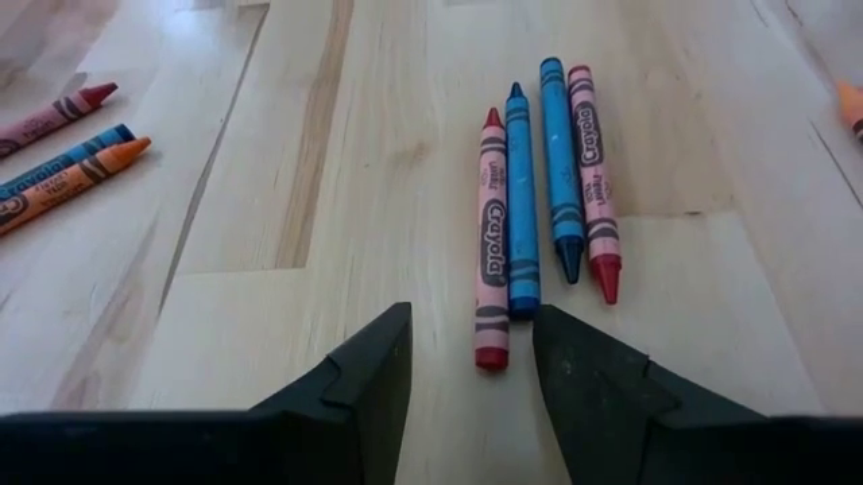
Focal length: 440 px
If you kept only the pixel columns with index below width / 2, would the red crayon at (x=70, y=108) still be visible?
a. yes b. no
a.
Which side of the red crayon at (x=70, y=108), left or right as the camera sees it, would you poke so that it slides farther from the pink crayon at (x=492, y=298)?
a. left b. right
b.
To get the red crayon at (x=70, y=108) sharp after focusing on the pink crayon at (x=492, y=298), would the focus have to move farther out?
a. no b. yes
b.
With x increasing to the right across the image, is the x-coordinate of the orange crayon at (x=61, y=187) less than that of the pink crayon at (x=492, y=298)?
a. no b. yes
b.
